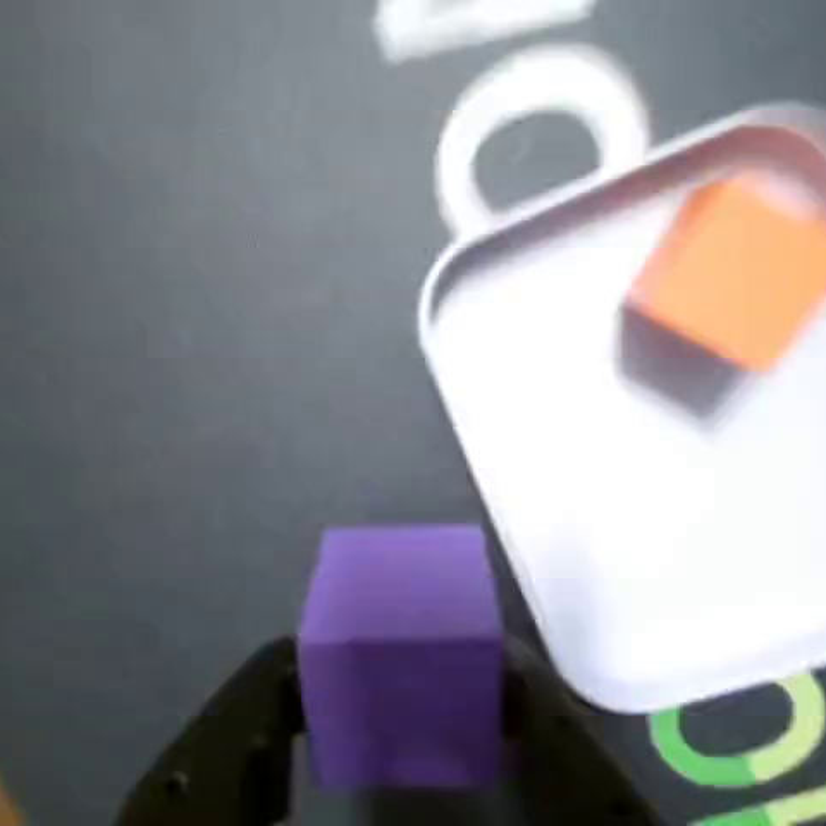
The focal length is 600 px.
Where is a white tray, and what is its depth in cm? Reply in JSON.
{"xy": [670, 549], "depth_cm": 14.5}
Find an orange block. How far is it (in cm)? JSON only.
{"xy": [745, 265], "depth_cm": 10.5}
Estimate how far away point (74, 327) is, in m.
0.150
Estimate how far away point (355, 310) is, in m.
0.143
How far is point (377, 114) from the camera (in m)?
0.136
